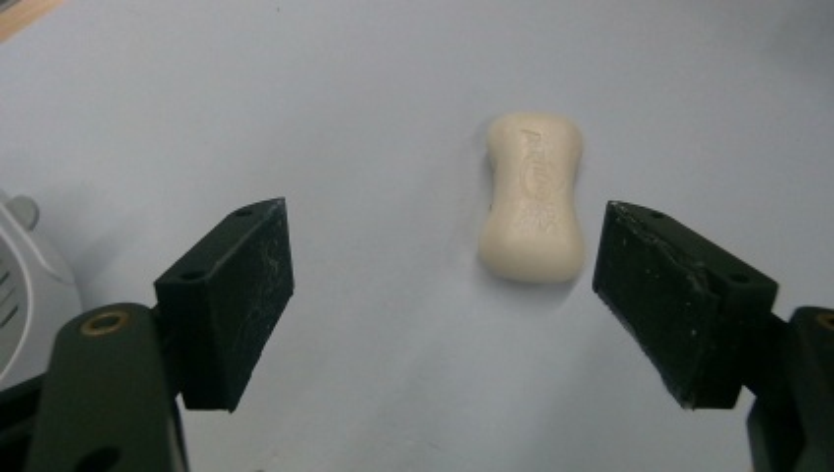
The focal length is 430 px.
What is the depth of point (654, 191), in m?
0.238
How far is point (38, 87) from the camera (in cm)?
27.7
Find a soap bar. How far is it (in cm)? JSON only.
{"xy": [532, 246], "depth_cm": 19.8}
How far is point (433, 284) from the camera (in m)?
0.223
